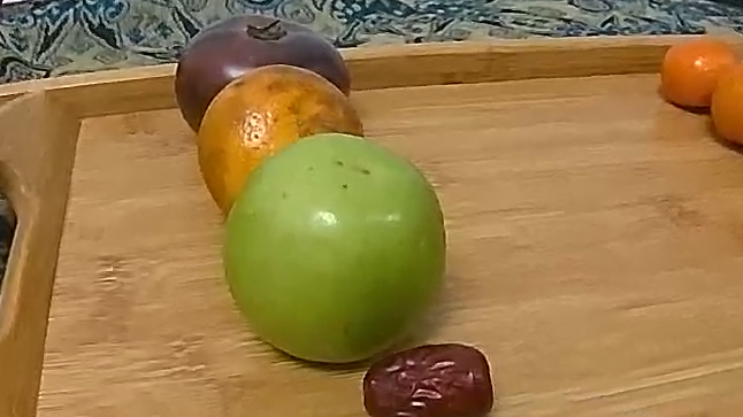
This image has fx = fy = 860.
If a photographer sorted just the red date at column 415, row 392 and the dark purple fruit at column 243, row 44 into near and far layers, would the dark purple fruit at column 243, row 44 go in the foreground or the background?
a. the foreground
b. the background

b

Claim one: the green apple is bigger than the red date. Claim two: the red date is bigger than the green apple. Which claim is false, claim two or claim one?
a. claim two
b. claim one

a

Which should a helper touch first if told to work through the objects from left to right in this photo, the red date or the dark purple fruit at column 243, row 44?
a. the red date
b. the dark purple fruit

b

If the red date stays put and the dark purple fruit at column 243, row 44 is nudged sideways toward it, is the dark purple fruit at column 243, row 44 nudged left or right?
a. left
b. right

b

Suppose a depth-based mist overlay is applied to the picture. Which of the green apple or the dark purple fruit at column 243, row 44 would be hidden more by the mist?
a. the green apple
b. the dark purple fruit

b

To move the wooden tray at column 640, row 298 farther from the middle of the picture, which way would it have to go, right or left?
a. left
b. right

b

